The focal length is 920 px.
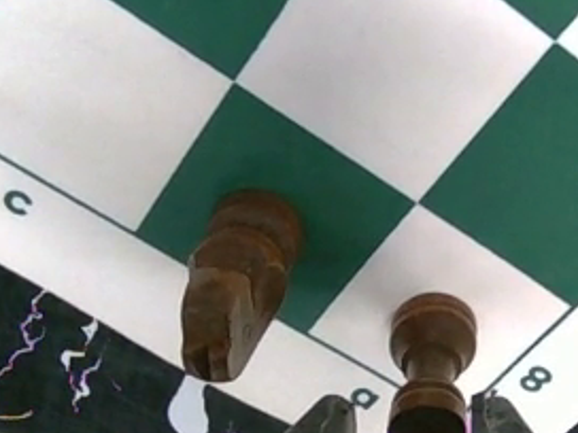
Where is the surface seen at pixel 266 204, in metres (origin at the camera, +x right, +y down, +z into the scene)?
(-0.003, -0.002, 0.164)

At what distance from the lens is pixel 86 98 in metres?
0.164

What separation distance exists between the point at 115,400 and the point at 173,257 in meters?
0.040

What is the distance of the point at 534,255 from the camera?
164mm

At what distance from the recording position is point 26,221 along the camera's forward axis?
7.03 inches

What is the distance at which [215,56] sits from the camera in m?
0.156

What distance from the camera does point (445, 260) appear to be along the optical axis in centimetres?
16.7

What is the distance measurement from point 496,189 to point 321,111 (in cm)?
3.3

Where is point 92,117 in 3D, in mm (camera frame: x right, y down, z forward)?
(-32, -16, 165)

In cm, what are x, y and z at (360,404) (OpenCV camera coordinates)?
(1.5, 3.9, 18.8)

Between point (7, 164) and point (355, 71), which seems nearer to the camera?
point (355, 71)

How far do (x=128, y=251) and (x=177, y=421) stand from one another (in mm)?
43

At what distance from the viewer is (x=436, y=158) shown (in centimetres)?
15.8

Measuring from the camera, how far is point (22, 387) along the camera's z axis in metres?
0.201

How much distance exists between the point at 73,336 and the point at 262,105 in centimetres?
6.6

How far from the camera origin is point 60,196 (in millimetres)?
174

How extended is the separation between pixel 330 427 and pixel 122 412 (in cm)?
7.7

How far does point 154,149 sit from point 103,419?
2.66 inches

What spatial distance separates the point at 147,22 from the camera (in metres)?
0.155
